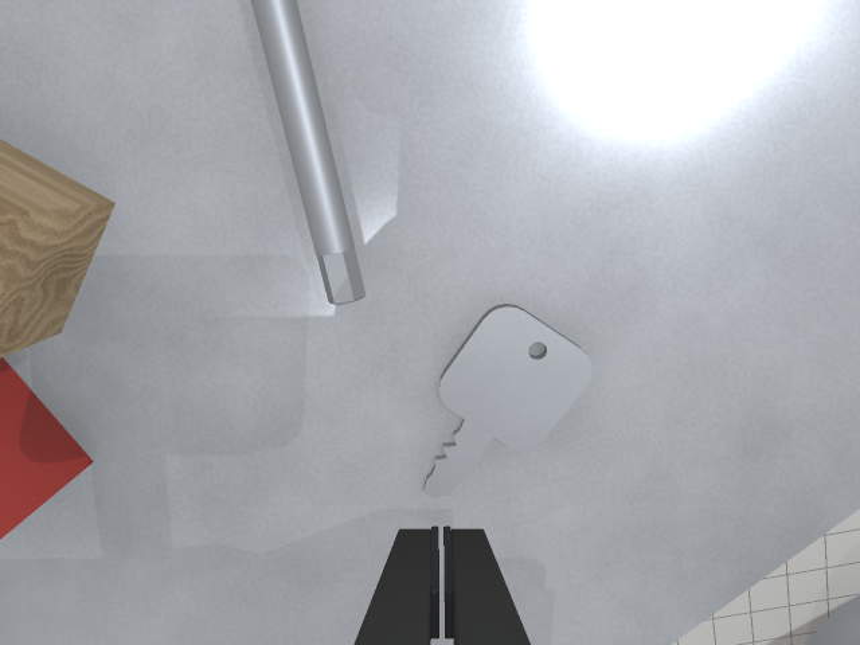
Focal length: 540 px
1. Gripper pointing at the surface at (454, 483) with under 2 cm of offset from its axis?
Yes
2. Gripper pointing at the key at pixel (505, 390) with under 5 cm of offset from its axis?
Yes
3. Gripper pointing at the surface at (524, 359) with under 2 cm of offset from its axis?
No
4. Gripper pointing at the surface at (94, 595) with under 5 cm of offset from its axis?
No
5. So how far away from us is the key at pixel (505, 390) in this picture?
11.9 cm
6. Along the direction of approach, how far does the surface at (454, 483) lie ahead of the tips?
1.1 cm
